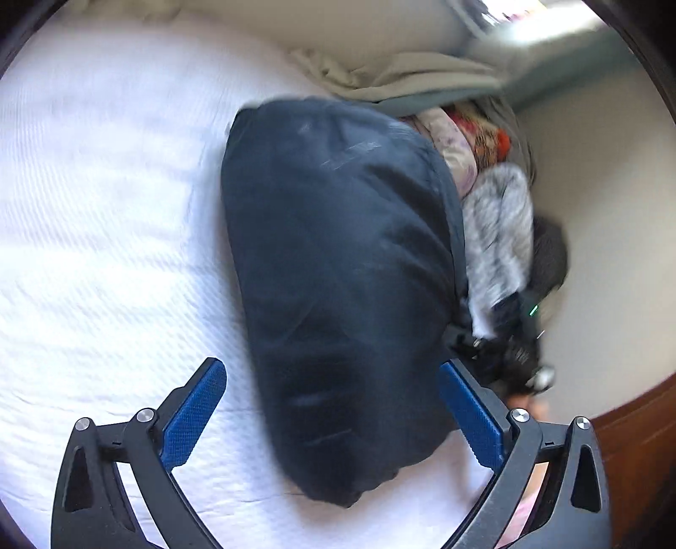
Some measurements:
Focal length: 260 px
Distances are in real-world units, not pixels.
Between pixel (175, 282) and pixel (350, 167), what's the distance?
Roughly 162 millimeters.
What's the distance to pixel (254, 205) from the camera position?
Roughly 190 millimeters.
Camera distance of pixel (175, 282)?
Roughly 174 millimeters.
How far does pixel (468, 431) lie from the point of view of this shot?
Roughly 77 millimeters.
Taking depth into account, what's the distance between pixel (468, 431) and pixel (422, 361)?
Roughly 99 millimeters.
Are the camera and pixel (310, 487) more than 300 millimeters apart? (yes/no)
No.
